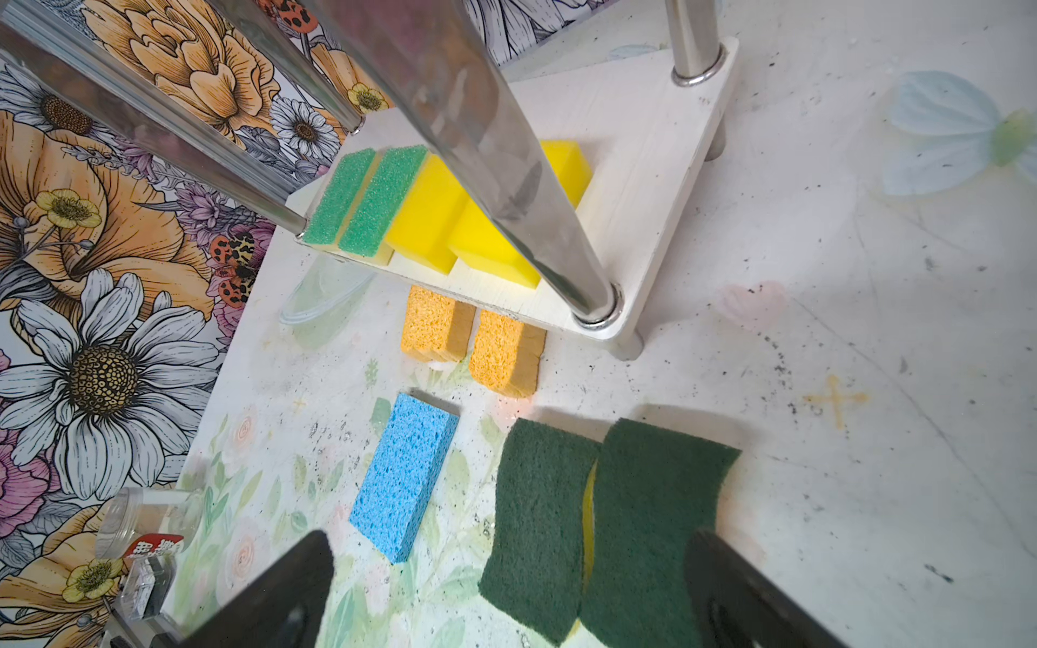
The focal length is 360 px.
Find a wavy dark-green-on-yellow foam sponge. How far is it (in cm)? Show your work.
Location: (531, 584)
Endpoints: (495, 524), (583, 539)
Size in pixels = √((583 - 495)² + (539 - 524)²) = 89 px
Physical size ≈ 6.0 cm
Distance = focal length · physical size / size in pixels = 360 · 6.0 / 89 = 24.3 cm
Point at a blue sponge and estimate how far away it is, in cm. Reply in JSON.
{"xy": [397, 484], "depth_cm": 32.3}
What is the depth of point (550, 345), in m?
0.299
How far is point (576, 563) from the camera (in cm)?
21.3
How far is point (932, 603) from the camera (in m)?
0.153
